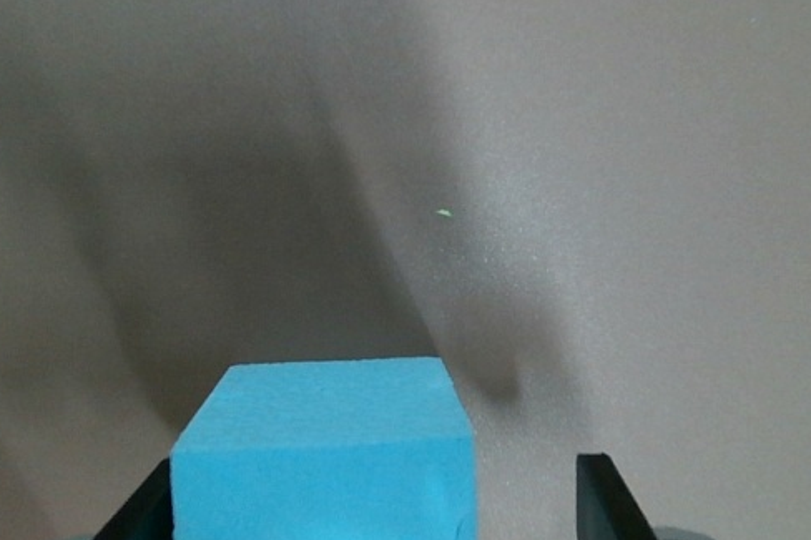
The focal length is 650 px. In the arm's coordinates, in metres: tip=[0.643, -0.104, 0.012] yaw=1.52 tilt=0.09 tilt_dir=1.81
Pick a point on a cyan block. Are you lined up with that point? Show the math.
Cyan block: pixel (324, 495)
Where the gripper would land: (388, 466)
Error right in the image ≈ -0.013 m
Error up in the image ≈ 0.016 m (as if seen from straight overhead; perspective puts the point's pixel below the landing spot)
Image right, in the arm's axes = (cos(yaw), sin(yaw)) = (cos(1.52), sin(1.52)) = (0.051, 0.999)
Image up, in the arm's axes = (-sin(yaw), cos(yaw)) = (-0.999, 0.051)
Move = error right · image right + error up · image up = -0.013 · (0.051, 0.999) + 0.016 · (-0.999, 0.051) = (-0.017, -0.012) m
New position = tip + move = (0.643, -0.104) + (-0.017, -0.012) = (0.626, -0.116) m
Distance to move = √((-0.017)² + (-0.012)²) = 0.021 m
Lined up (within 0.02 m)? 0.021 ≥ 0.02, so no
